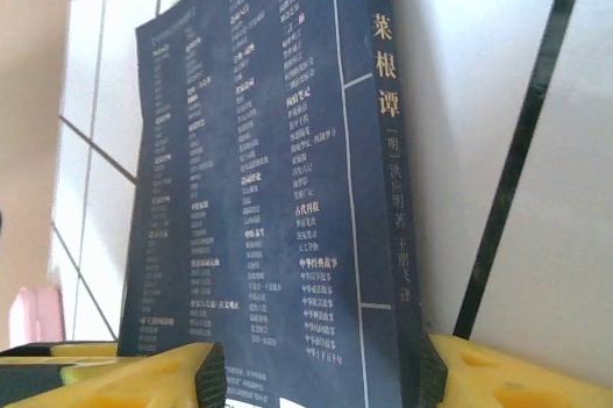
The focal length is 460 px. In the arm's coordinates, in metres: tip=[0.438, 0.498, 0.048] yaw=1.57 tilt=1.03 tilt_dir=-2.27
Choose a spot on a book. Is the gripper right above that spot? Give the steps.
Book: pixel (273, 231)
Going straight down, the gripper lands at: (363, 355)
Error right in the image ≈ -0.034 m
Error up in the image ≈ 0.029 m
Image right, in the arm's axes = (cos(yaw), sin(yaw)) = (cos(1.57), sin(1.57)) = (0.001, 1.000)
Image up, in the arm's axes = (-sin(yaw), cos(yaw)) = (-1.000, 0.001)
Move = error right * image right + error up * image up = -0.034 * (0.001, 1.000) + 0.029 * (-1.000, 0.001) = (-0.029, -0.034) m
Goal = tip + move = (0.438, 0.498) + (-0.029, -0.034) = (0.409, 0.464) m
Length of the move = sqrt((-0.029)^2 + (-0.034)^2) = 0.045 m
Lined up (within 0.02 m)? 0.045 >= 0.02, so no
